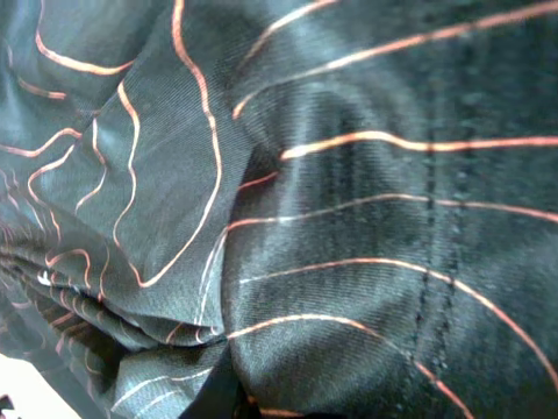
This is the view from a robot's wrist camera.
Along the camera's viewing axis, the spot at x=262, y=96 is 6.9 cm out.
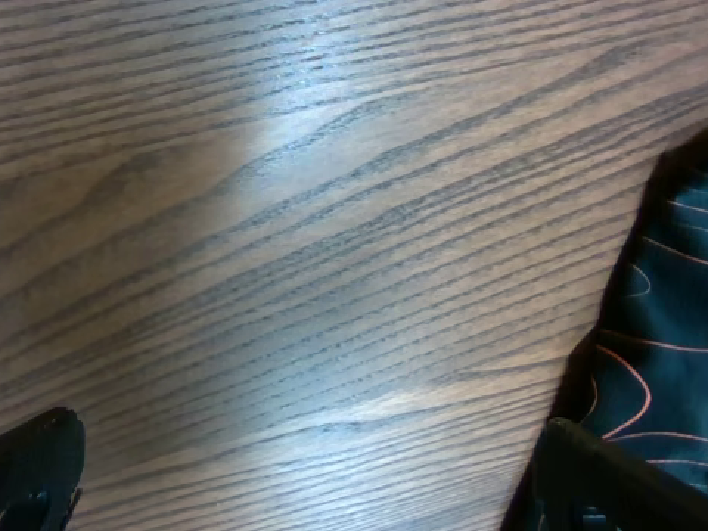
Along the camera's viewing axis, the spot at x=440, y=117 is 18.0 cm out.
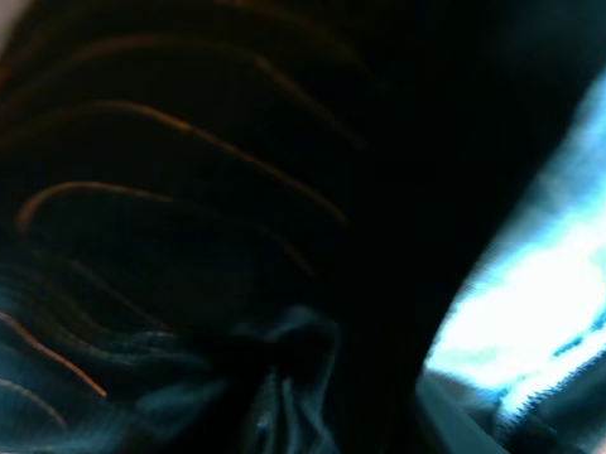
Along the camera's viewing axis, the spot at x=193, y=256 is 10.2 cm out.
